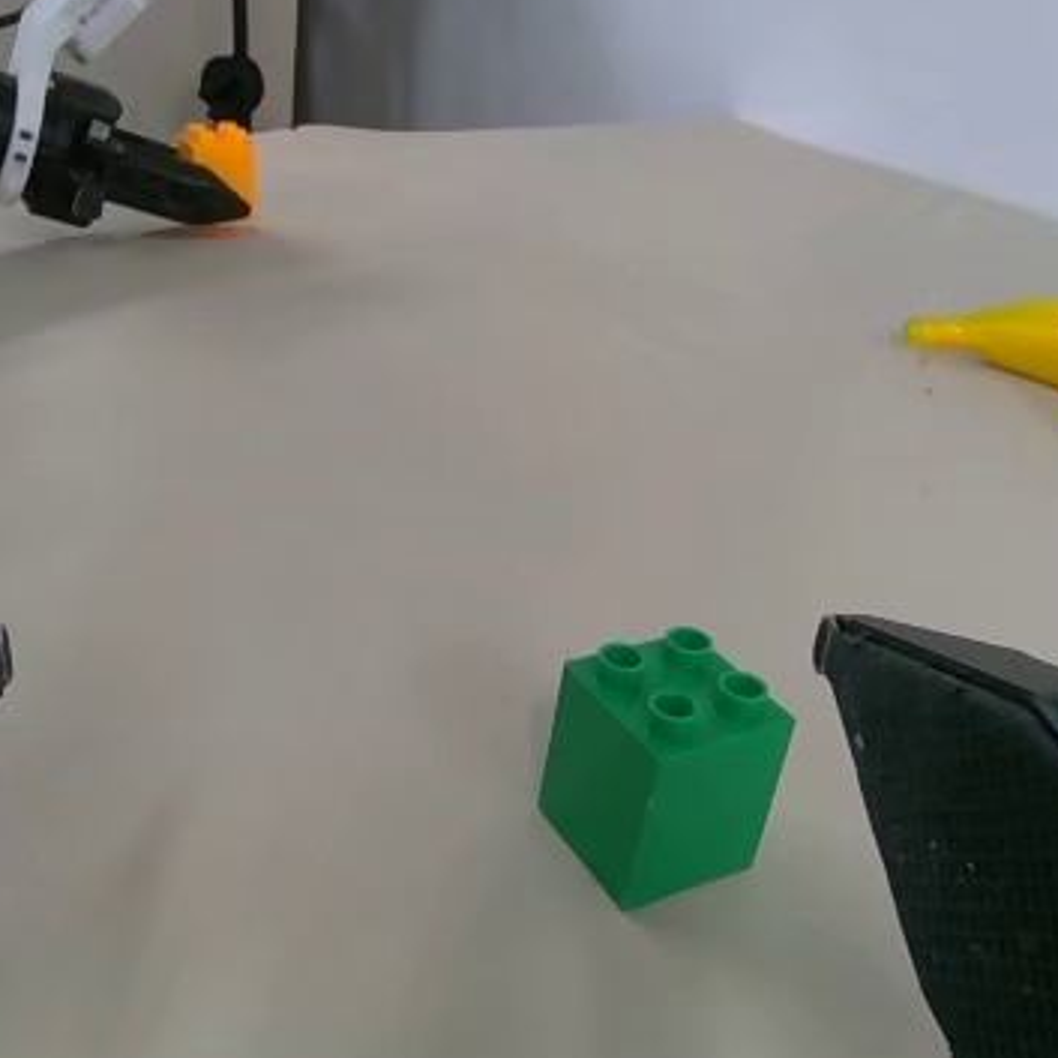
Tell me the width of the green cube at (669, 738) in the real world. (in centimetres) Roughly is fine. Format: JSON
Answer: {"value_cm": 4}
What distance is the green cube at (669, 738) from the camera at (centimetres)? Roughly is fine. Format: JSON
Answer: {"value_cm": 21}
